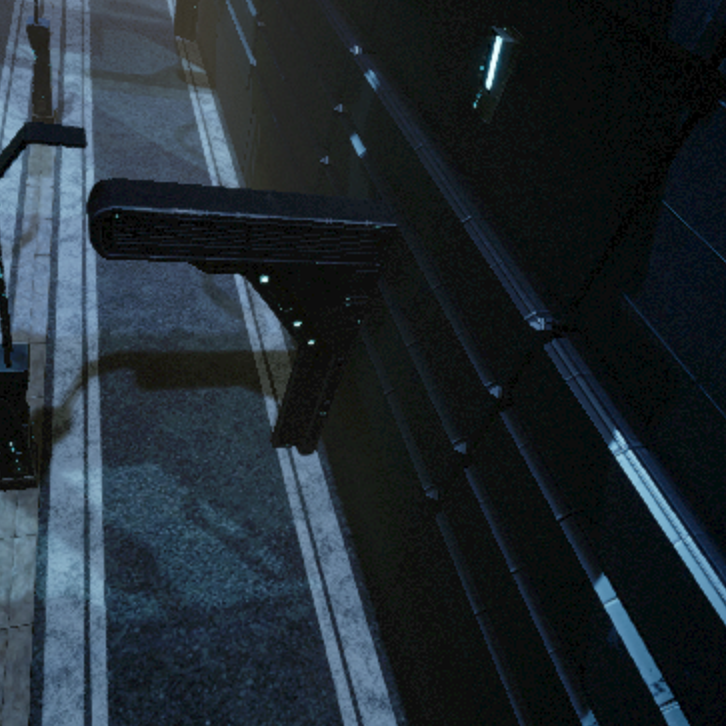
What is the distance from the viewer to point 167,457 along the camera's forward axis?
10648mm

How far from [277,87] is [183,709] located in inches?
439

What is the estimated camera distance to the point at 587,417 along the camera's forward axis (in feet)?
16.9

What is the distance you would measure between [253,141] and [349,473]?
950 centimetres

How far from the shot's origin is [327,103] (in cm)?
1039

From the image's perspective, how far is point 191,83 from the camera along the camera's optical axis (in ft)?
66.2

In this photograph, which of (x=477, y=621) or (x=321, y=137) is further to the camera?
(x=321, y=137)

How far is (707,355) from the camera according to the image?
435 cm

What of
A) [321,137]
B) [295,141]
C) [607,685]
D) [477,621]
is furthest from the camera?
[295,141]

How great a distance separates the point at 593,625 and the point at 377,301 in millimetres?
4957

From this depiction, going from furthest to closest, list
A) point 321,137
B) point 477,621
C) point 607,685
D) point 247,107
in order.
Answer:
point 247,107 > point 321,137 > point 477,621 > point 607,685

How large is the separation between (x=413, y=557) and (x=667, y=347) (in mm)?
5177

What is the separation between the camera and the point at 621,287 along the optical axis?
5.03 meters

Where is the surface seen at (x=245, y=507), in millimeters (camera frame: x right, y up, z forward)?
(-1864, -2261, 10407)

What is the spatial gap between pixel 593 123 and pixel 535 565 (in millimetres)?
3905

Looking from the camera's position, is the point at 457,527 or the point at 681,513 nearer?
the point at 681,513

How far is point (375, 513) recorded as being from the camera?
9.66 m

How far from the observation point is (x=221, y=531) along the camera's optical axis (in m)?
10.0

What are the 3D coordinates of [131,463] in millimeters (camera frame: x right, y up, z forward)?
(-3674, -1558, 10399)

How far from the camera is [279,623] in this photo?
9.31 meters

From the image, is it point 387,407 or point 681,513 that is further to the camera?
point 387,407

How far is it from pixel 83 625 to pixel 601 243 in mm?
7886

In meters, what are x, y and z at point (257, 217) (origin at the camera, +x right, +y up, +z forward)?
(-1.22, 1.71, 7.38)
